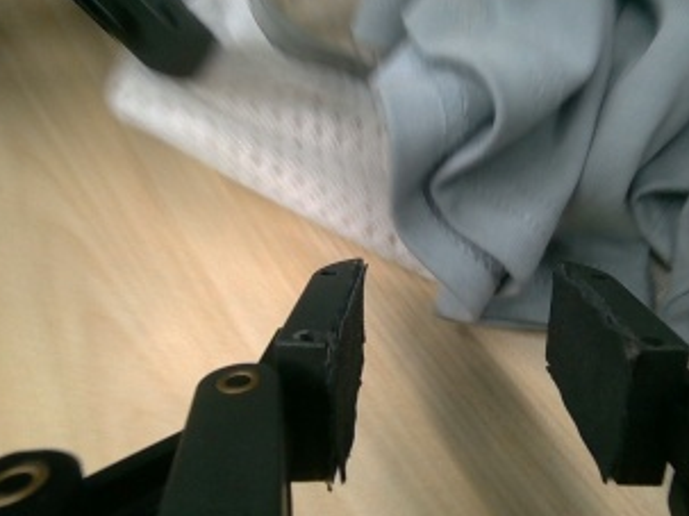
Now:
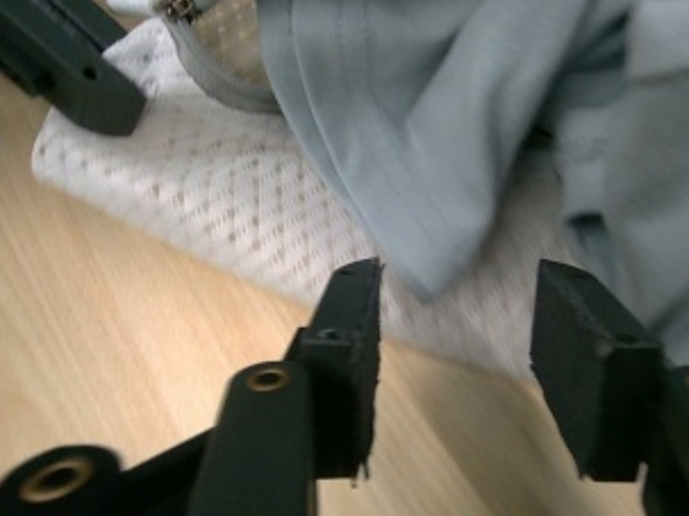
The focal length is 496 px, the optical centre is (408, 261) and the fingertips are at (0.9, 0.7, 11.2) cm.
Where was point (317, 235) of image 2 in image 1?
[375, 185]
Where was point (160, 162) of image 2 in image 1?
[228, 108]
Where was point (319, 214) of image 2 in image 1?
[376, 166]
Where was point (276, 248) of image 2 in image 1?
[335, 195]
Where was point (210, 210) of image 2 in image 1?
[273, 155]
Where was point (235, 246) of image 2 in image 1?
[297, 190]
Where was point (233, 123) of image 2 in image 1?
[291, 72]
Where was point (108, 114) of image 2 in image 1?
[179, 57]
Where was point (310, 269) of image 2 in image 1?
[369, 217]
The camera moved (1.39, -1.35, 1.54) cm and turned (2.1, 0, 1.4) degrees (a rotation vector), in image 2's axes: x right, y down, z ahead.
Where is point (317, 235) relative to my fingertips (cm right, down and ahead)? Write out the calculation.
Match in image 1: (375, 185)
Lens distortion: small
Corrected for the turn = (375, 185) rotated by (-2.1, 0, -1.4) degrees = (374, 204)
Shift in x = 374 - 317 = 57 px
Pixels from centre = 374 - 408 = -34 px
Depth = (focal length * move right - pixels from centre * move ahead) / shift = (496 * 1.39 - (-34) * 1.54) / 57 = (689.44 - (-52.36)) / 57 = 741.8 / 57 = 13.0 cm
Right of the camera = (x - centre x) * depth / focal length = (317 - 408) * 13.0 / 496 = -2.4 cm
Down from the camera = (y - centre y) * depth / focal length = (235 - 261) * 13.0 / 496 = -0.7 cm
From the fingertips = (right, down, depth) - fingertips = (-2.4, -0.7, 13.0) - (0.9, 0.7, 11.2) = (-3.3, -1.4, 1.8) cm
Between the fingers? no
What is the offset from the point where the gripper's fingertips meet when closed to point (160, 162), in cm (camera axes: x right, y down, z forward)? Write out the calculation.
Match in image 1: (228, 108)
Lens distortion: small
Corrected for the turn = (228, 108) rotated by (-2.1, 0, -1.4) degrees = (226, 132)
Shift in x = 226 - 160 = 66 px
Pixels from centre = 226 - 408 = -182 px
Depth = (focal length * move right - pixels from centre * move ahead) / shift = (496 * 1.39 - (-182) * 1.54) / 66 = (689.44 - (-280.28)) / 66 = 969.72 / 66 = 14.7 cm
Right of the camera = (x - centre x) * depth / focal length = (160 - 408) * 14.7 / 496 = -7.3 cm
Down from the camera = (y - centre y) * depth / focal length = (162 - 261) * 14.7 / 496 = -2.9 cm
From the fingertips = (right, down, depth) - fingertips = (-7.3, -2.9, 14.7) - (0.9, 0.7, 11.2) = (-8.2, -3.6, 3.5) cm
Between the fingers? no
